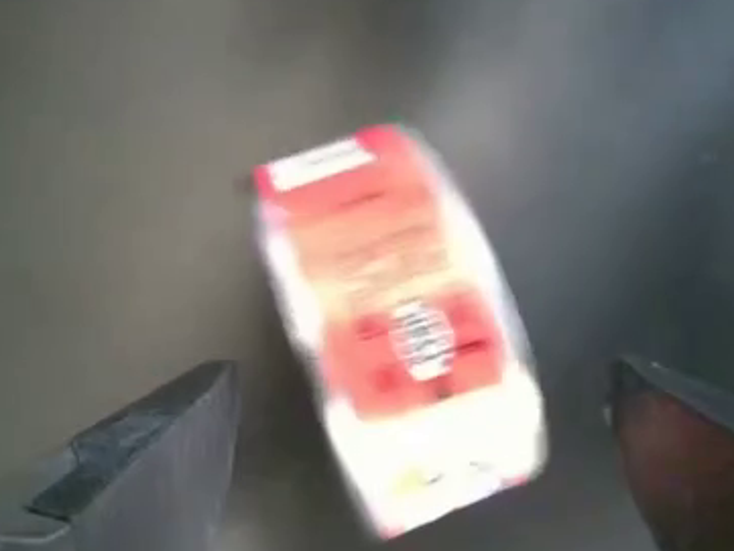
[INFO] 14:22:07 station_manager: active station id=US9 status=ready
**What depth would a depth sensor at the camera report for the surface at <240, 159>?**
19.9 centimetres

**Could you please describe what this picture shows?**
A blurry, brightly lit package with red, orange and white areas appears between two dark gripper jaws against a dull grey background.

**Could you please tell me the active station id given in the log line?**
US9

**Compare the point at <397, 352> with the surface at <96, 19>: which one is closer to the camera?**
the point at <397, 352>

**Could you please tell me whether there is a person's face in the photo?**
No, there isn't.

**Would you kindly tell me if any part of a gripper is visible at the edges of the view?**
Yes, parts of a gripper can be seen at the lower left and right.

